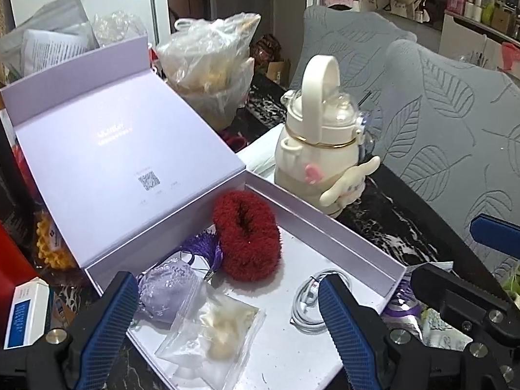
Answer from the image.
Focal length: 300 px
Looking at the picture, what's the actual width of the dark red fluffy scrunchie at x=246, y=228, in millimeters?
61 millimeters

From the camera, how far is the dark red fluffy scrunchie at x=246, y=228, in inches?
12.2 inches

